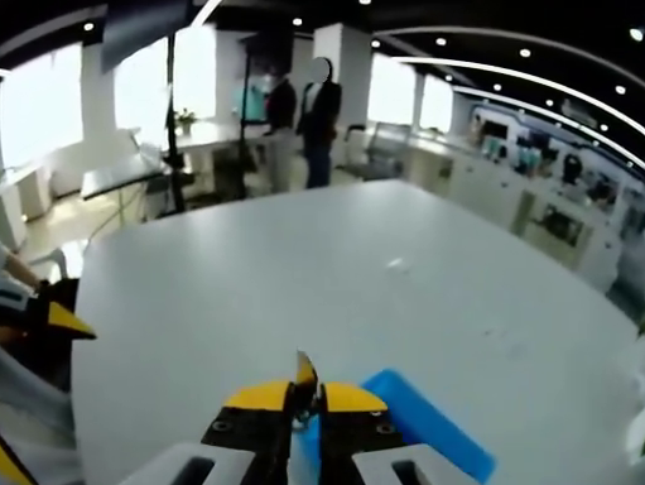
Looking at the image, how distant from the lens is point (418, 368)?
316 millimetres

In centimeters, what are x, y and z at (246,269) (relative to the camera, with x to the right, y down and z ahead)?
(-13.7, 4.9, 46.9)

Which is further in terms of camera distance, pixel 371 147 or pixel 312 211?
pixel 371 147

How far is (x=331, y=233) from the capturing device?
0.624m

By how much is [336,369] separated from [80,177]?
4.306 m

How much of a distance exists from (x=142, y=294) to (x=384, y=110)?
4828mm

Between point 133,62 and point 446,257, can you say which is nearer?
point 446,257

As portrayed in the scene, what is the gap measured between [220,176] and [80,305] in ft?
7.744

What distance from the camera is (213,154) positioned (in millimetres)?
2467

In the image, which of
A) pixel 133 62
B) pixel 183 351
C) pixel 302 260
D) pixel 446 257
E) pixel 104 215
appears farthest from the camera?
pixel 133 62

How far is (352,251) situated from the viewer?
1.830 feet

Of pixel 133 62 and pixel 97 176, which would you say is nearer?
pixel 97 176

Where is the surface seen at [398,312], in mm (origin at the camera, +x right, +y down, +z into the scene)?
(123, 112, 409)

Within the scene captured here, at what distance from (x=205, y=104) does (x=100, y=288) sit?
3.883 meters

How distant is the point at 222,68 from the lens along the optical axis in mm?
3175

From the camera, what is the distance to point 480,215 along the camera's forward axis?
2157 mm

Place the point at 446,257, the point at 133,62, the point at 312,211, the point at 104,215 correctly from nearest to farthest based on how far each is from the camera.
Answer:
the point at 446,257
the point at 312,211
the point at 104,215
the point at 133,62

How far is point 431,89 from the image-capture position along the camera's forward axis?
14.881ft

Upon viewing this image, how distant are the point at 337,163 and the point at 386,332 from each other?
9.493 ft

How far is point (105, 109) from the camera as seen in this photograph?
2.411 meters

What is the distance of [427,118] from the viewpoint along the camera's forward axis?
4.849 metres

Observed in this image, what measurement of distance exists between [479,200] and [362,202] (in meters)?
1.871

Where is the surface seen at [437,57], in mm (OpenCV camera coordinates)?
(2003, -3129, 3420)
